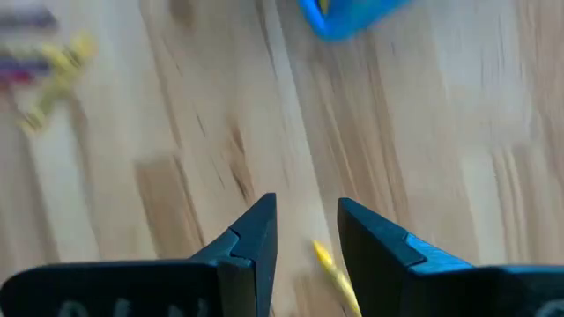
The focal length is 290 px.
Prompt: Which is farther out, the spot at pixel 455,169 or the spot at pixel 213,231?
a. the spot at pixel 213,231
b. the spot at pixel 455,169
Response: a

